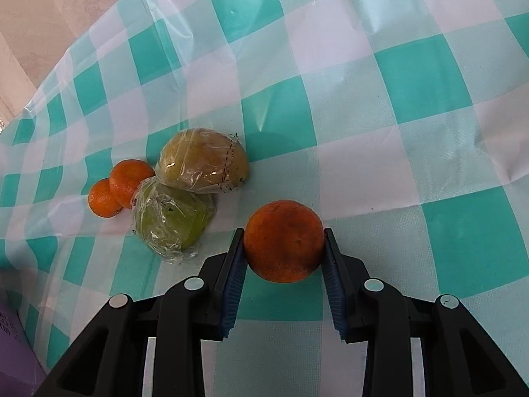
Question: Give your best guess for how wide the large orange at [282, 240] is.
Answer: The large orange at [282, 240] has a width of 35 millimetres.

